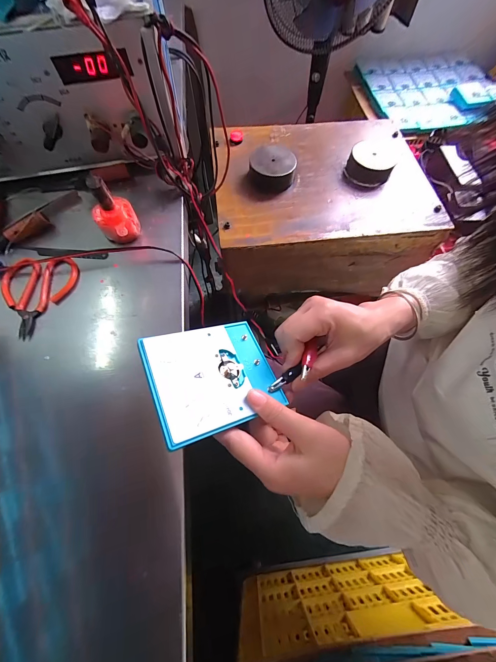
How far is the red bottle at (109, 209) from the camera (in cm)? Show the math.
Edge pixels: (87, 175), (135, 240)
Real span ~ 9.6 cm
Span in the image = sqrt((135 - 87)**2 + (240 - 175)**2) = 81 px
Focal length ~ 270 px
Distance from the camera = focal length * real span / span in the image = 270 * 9.6 / 81 = 32.0 cm
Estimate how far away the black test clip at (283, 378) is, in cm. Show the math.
Edge pixels: (268, 392), (302, 366)
Real span ~ 4.1 cm
Span in the image = sqrt((302 - 268)**2 + (392 - 366)**2) = 43 px
Distance from the camera = focal length * real span / span in the image = 270 * 4.1 / 43 = 25.7 cm
